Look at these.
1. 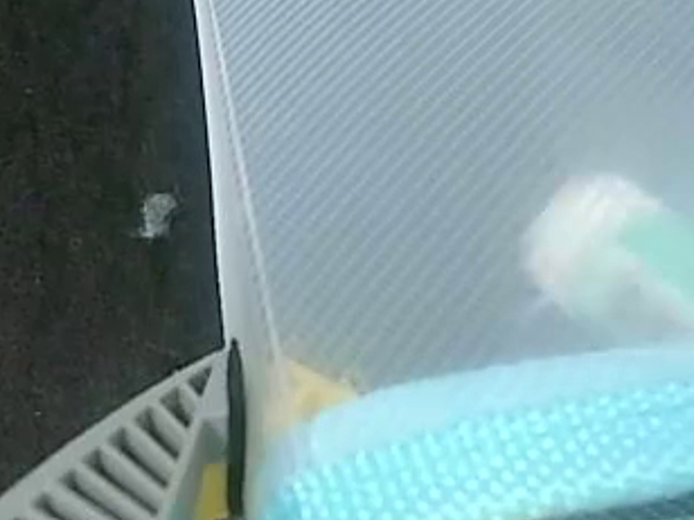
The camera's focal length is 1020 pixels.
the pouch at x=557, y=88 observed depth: 0.254 m
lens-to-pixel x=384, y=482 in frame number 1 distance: 0.106 m
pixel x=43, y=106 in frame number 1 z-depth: 0.295 m
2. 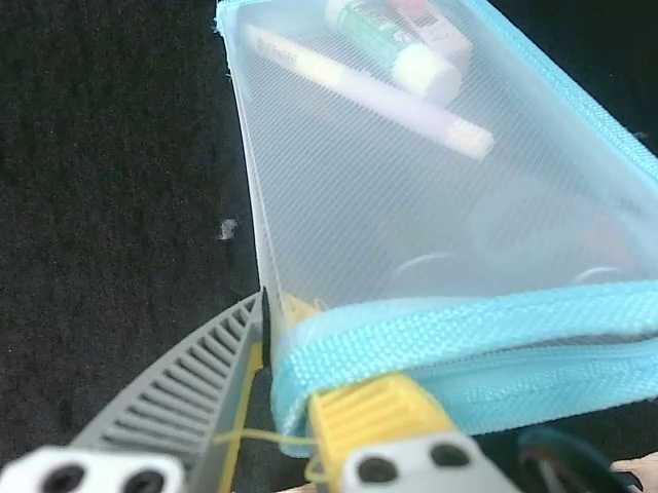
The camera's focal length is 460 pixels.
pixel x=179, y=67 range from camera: 0.280 m
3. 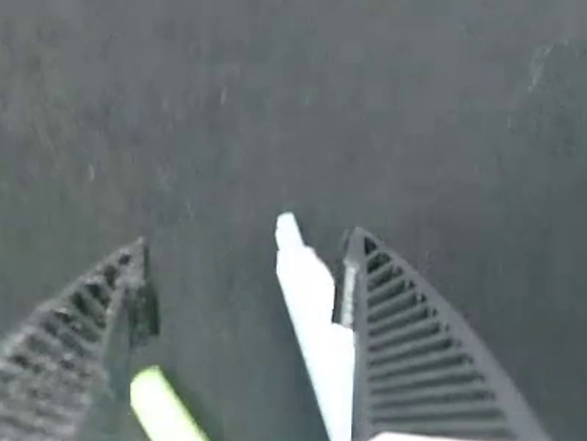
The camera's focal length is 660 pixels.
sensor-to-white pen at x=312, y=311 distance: 0.184 m
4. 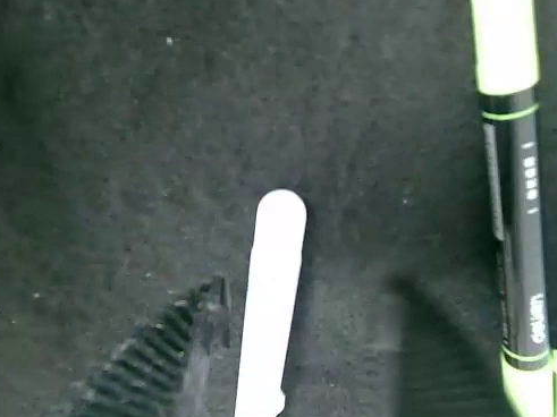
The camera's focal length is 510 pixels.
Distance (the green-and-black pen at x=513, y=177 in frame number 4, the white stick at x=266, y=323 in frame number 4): 0.070 m
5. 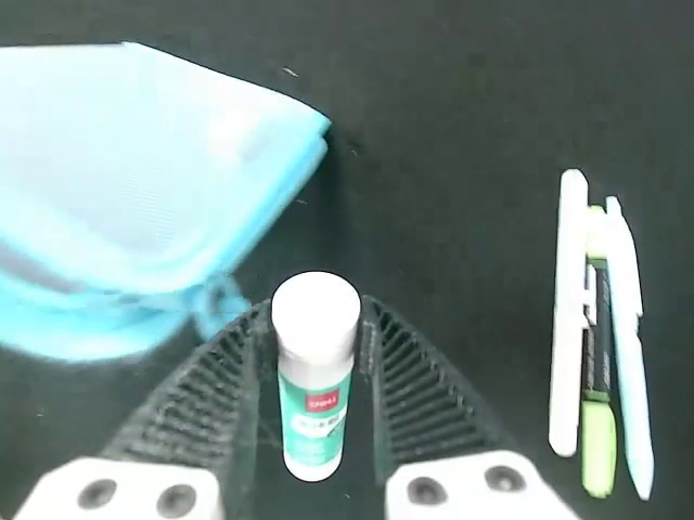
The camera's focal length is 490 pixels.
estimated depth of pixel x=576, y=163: 0.273 m
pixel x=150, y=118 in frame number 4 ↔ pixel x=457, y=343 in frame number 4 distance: 0.083 m
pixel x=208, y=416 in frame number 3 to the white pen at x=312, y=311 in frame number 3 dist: 0.040 m
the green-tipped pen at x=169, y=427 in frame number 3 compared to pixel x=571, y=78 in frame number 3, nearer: The green-tipped pen at x=169, y=427 in frame number 3
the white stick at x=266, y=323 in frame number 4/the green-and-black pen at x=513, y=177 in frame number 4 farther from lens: The white stick
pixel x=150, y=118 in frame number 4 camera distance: 0.117 m
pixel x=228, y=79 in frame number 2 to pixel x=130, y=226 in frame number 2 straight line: 0.107 m
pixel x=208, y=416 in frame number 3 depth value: 0.181 m
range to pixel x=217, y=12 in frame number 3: 0.220 m
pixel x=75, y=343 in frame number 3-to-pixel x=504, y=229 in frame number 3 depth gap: 0.106 m
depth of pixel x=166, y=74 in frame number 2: 0.281 m
